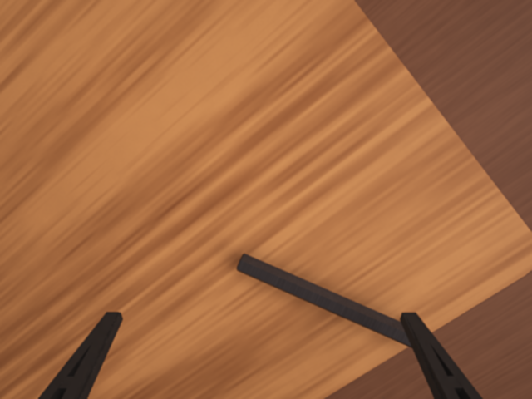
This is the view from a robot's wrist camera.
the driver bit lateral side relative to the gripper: Right.
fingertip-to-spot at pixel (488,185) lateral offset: 9 centimetres to the right.
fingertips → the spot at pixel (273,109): 8 centimetres.
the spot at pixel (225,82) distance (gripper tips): 10 centimetres.
